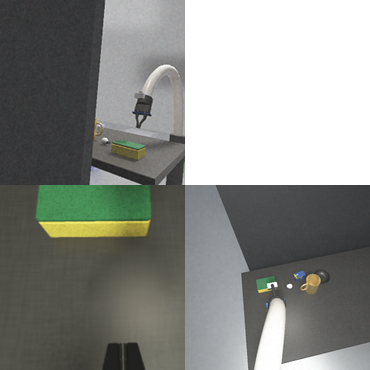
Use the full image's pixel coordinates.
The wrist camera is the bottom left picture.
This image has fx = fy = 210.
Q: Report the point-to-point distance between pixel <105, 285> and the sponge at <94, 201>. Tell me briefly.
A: Best guess: 3.4 in.
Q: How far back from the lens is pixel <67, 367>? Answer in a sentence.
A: I'd estimate 8.1 in.
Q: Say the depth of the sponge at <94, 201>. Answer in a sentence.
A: It's 7.9 in away.
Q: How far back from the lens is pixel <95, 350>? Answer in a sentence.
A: I'd say 8.1 in.
